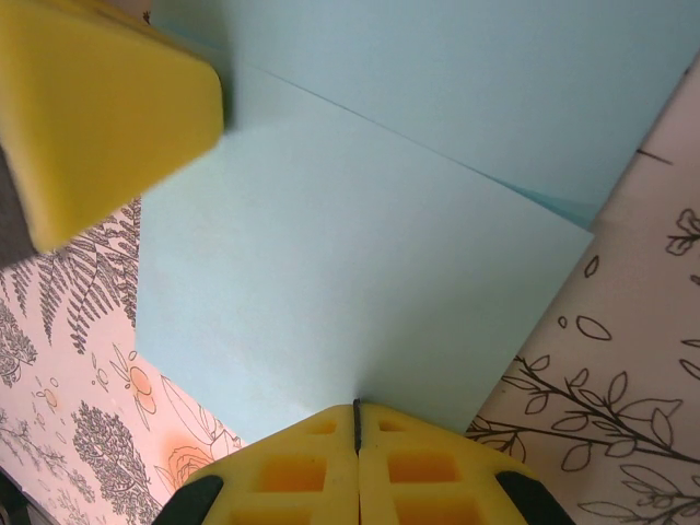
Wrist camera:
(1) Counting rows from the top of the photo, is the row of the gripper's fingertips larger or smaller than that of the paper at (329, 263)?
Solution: Larger.
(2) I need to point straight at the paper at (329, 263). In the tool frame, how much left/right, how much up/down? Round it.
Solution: Left: 1 cm, up: 4 cm.
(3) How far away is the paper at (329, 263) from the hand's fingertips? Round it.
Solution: About 4 cm.
